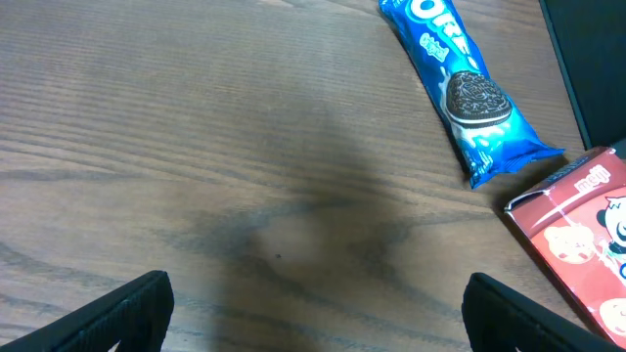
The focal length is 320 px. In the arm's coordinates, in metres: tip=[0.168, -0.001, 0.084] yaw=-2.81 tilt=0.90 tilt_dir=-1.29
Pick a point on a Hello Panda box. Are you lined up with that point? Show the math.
Hello Panda box: pixel (568, 214)
Going straight down, the gripper lands at: (302, 306)
Offset right in the picture ≈ 0.146 m
Offset up in the picture ≈ 0.046 m
Picture right, in the arm's axes = (cos(yaw), sin(yaw)) = (cos(-2.81), sin(-2.81)) = (-0.946, -0.326)
Picture up, in the arm's axes = (-sin(yaw), cos(yaw)) = (0.326, -0.946)
Move = offset right * picture right + offset up * picture up = 0.146 * (-0.946, -0.326) + 0.046 * (0.326, -0.946) = (-0.123, -0.091) m
New position = tip + move = (0.168, -0.001) + (-0.123, -0.091) = (0.045, -0.092) m
Length of the move = sqrt((-0.123)^2 + (-0.091)^2) = 0.153 m
Lined up (within 0.02 m)? 0.153 >= 0.02, so no
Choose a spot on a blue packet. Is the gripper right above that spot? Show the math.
Blue packet: pixel (499, 142)
Going straight down, the gripper lands at: (302, 306)
Offset right in the picture ≈ 0.119 m
Offset up in the picture ≈ 0.094 m
Picture right, in the arm's axes = (cos(yaw), sin(yaw)) = (cos(-2.81), sin(-2.81)) = (-0.946, -0.326)
Picture up, in the arm's axes = (-sin(yaw), cos(yaw)) = (0.326, -0.946)
Move = offset right * picture right + offset up * picture up = 0.119 * (-0.946, -0.326) + 0.094 * (0.326, -0.946) = (-0.082, -0.128) m
New position = tip + move = (0.168, -0.001) + (-0.082, -0.128) = (0.086, -0.129) m
Length of the move = sqrt((-0.082)^2 + (-0.128)^2) = 0.152 m
Lined up (within 0.02 m)? 0.152 >= 0.02, so no
